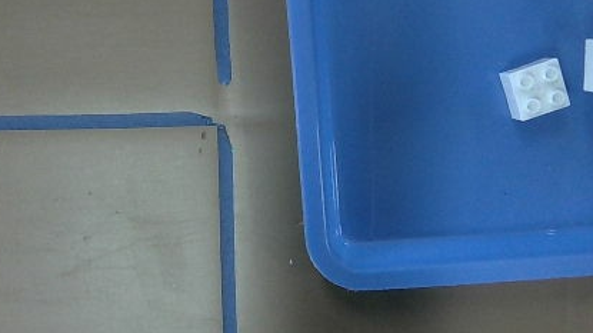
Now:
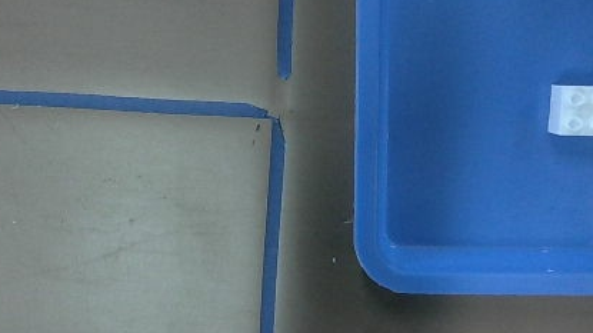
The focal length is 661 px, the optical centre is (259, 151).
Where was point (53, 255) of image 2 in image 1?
[11, 278]
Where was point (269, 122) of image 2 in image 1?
[214, 129]
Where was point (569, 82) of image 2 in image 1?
[515, 67]
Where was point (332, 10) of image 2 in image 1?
[267, 12]
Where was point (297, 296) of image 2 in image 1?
[258, 301]
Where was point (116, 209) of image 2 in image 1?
[69, 227]
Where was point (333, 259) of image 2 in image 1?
[290, 261]
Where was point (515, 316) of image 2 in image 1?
[477, 304]
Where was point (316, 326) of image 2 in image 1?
[279, 329]
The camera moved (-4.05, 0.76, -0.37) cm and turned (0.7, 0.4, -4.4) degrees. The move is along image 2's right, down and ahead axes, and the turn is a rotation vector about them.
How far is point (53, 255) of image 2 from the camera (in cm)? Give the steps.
In image 1: (11, 278)
Lens distortion: small
Corrected for the turn = (11, 278) rotated by (-0.7, -0.4, 4.4) degrees = (-4, 267)
Parallax in x = -4 - 53 = -57 px
Pixels from centre = -4 - 259 = -263 px
Depth = (focal length * move right - pixels from centre * move ahead) / parallax = (661 * (-4.05) - (-263) * (-0.37)) / (-57) = (-2677.05 - 97.31) / (-57) = -2774.36 / (-57) = 48.7 cm
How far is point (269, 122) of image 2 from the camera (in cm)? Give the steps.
In image 1: (214, 129)
Lens distortion: small
Corrected for the turn = (214, 129) rotated by (-0.7, -0.4, 4.4) degrees = (211, 134)
Parallax in x = 211 - 269 = -58 px
Pixels from centre = 211 - 259 = -48 px
Depth = (focal length * move right - pixels from centre * move ahead) / parallax = (661 * (-4.05) - (-48) * (-0.37)) / (-58) = (-2677.05 - 17.76) / (-58) = -2694.81 / (-58) = 46.5 cm
